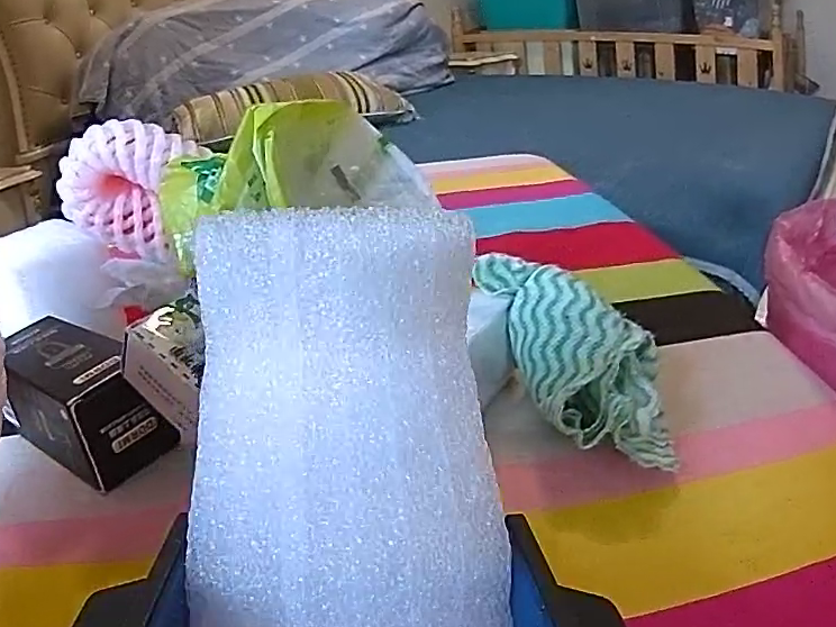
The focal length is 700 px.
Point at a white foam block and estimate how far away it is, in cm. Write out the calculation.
Position in the image: (344, 476)
Endpoints: (189, 516), (498, 490)
Apparent span = sqrt((498 - 189)**2 + (516 - 490)**2) = 310 px
Actual span ~ 5.5 cm
Distance = focal length * actual span / apparent span = 700 * 5.5 / 310 = 12.4 cm
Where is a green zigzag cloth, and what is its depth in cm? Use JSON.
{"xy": [580, 342], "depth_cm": 21.7}
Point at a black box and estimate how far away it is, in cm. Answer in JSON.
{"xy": [91, 398], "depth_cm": 22.4}
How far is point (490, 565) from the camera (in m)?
0.11
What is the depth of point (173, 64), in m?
1.75
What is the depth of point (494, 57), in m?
3.29
